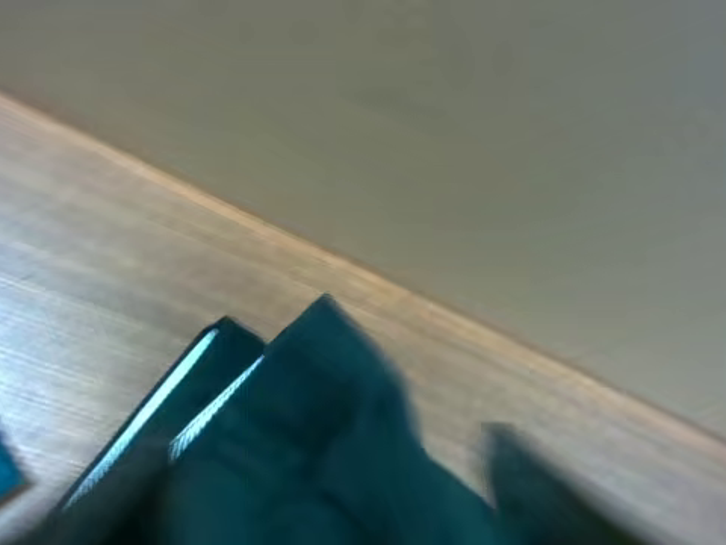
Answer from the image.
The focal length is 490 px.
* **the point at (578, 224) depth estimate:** 28 cm
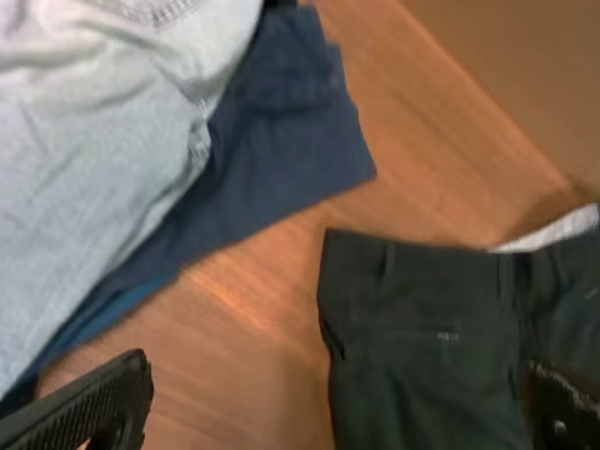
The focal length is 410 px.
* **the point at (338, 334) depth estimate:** 38 cm
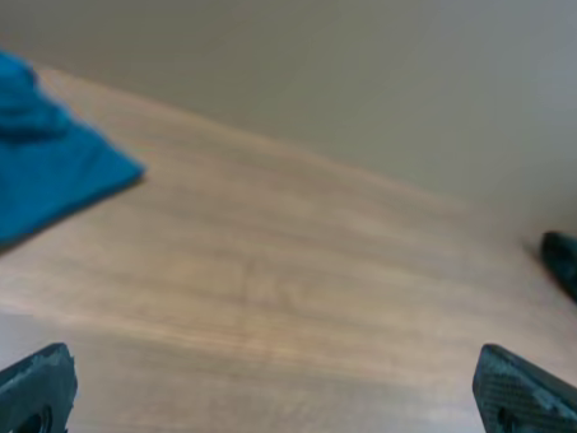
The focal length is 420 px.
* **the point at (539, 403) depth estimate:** 7 cm
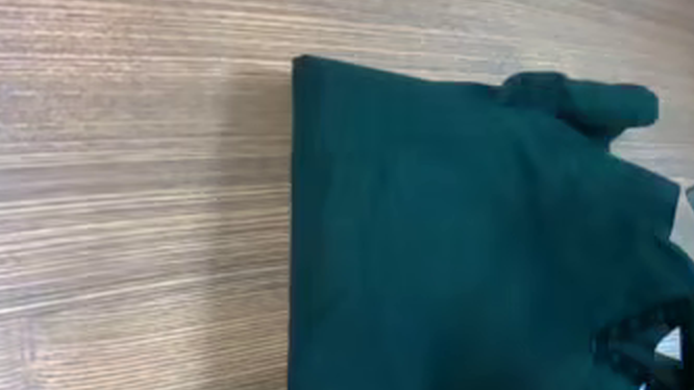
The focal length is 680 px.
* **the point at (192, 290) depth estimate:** 32 cm
